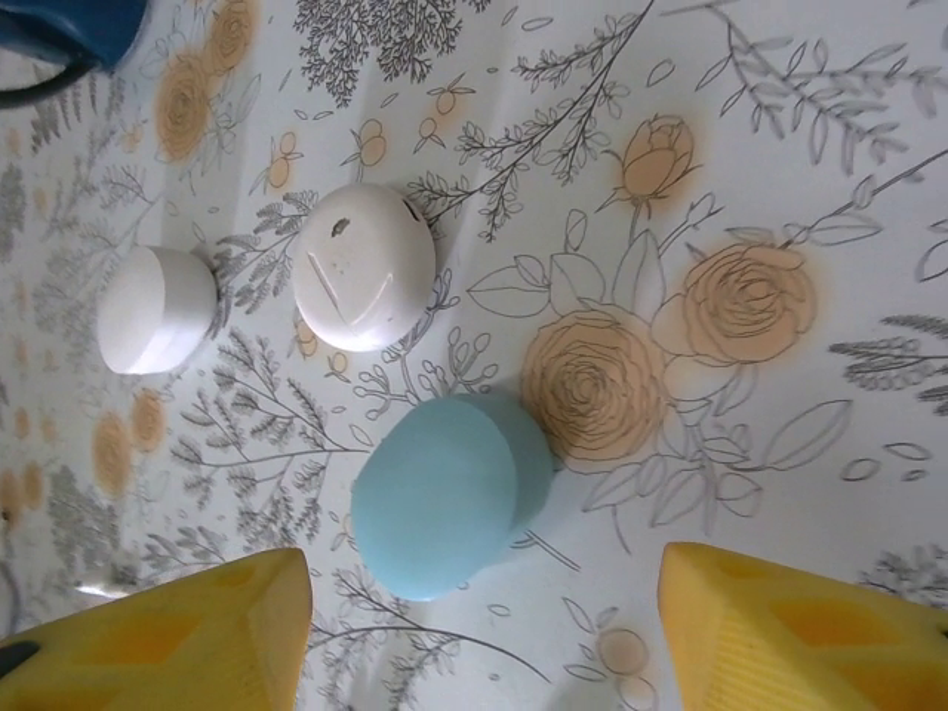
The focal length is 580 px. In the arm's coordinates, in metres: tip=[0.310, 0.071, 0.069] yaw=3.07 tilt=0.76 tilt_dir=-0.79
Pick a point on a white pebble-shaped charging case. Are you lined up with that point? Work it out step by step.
White pebble-shaped charging case: at (363, 262)
Going straight down, the gripper lands at: (623, 505)
Offset right in the image ≈ -0.064 m
Offset up in the image ≈ 0.064 m
Image right, in the arm's axes = (cos(yaw), sin(yaw)) = (cos(3.07), sin(3.07)) = (-0.997, 0.072)
Image up, in the arm's axes = (-sin(yaw), cos(yaw)) = (-0.072, -0.997)
Move = offset right × image right + offset up × image up = -0.064 × (-0.997, 0.072) + 0.064 × (-0.072, -0.997) = (0.059, -0.068) m
Goal = tip + move = (0.310, 0.071) + (0.059, -0.068) = (0.369, 0.003) m
Length of the move = √(0.059² + (-0.068)²) = 0.090 m
Lined up (within 0.02 m)? 0.090 ≥ 0.02, so no
